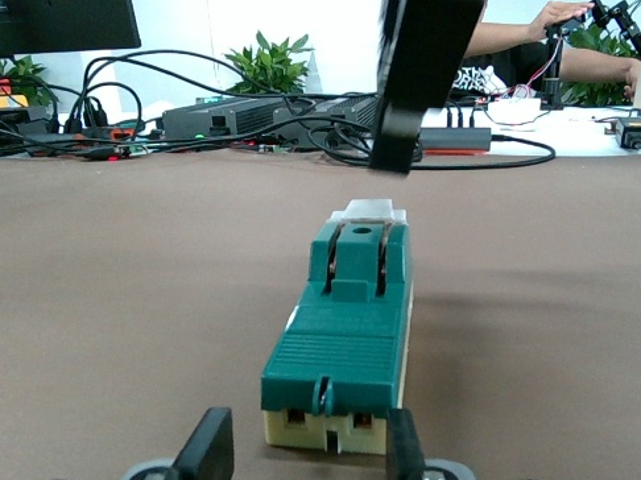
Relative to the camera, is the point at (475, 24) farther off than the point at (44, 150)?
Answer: no
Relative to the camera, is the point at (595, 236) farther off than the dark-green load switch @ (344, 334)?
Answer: yes
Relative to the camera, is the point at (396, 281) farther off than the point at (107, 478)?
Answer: yes
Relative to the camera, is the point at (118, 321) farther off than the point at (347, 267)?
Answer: yes
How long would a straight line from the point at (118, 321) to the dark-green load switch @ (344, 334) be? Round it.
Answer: The Euclidean distance from the point at (118, 321) to the dark-green load switch @ (344, 334) measures 14 centimetres.
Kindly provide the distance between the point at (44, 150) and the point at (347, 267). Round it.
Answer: As the crow flies, the point at (44, 150) to the point at (347, 267) is 71 centimetres.
